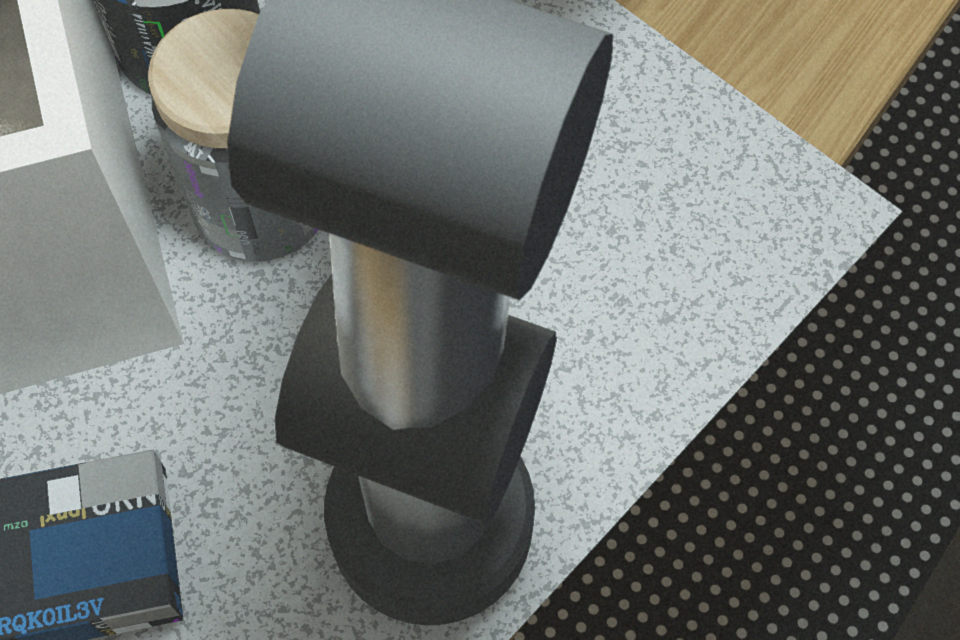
Question: Could you work out the distance between point (x=218, y=85) and point (x=106, y=160) (cm)?
Answer: 6.1

Question: which is deeper point (x=106, y=160) or point (x=203, y=10)
Answer: point (x=203, y=10)

Question: Which of point (x=244, y=578) or point (x=918, y=217) is the shorter distance from the camera?
Answer: point (x=244, y=578)

Question: Find the distance between point (x=208, y=209) and the camera. Use cm.
Answer: 60.4

Question: Depth to point (x=218, y=85), please. Use cm.
Answer: 55.3

Question: Could you estimate how far point (x=742, y=345) is from the camera (cm)?
Answer: 63.3

Question: How distant is point (x=244, y=578) from point (x=918, y=217) (cm)?
Answer: 125.7

